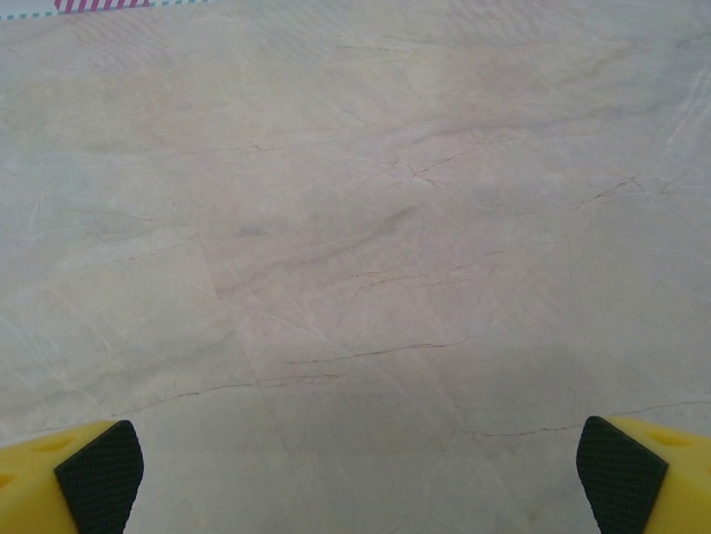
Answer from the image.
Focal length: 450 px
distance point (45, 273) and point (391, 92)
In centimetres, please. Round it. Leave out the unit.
20
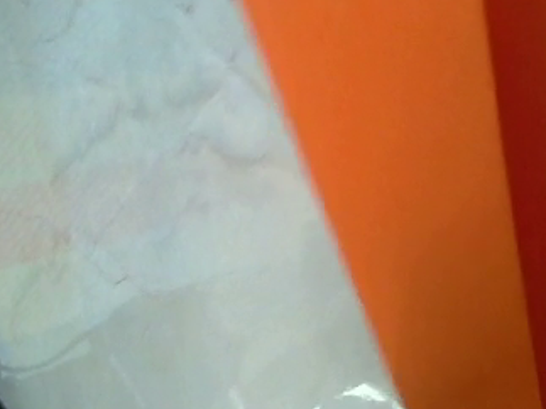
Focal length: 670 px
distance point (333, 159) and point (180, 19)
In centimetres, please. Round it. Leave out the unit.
5
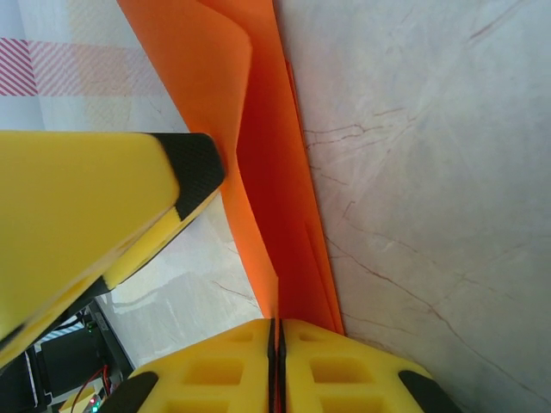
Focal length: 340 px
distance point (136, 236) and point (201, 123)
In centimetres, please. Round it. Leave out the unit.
5
